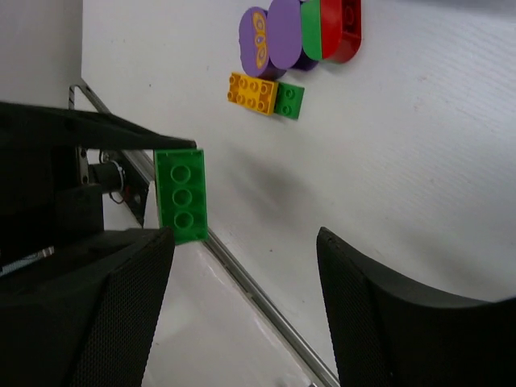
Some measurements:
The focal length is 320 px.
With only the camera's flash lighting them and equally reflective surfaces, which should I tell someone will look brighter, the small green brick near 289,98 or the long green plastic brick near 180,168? the long green plastic brick
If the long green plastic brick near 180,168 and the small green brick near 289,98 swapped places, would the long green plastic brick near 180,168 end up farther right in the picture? yes
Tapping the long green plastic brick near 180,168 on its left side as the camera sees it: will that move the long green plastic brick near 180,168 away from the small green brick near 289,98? no
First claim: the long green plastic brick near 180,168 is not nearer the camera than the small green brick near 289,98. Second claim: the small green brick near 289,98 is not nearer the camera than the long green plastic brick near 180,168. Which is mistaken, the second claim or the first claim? the first claim
